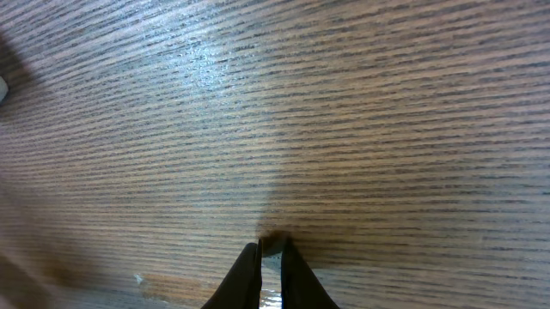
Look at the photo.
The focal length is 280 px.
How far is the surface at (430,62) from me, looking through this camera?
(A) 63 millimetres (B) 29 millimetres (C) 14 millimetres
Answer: (A)
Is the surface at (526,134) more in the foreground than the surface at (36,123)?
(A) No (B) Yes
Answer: (B)
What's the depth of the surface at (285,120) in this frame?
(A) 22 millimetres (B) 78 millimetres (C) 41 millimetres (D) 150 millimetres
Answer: (B)
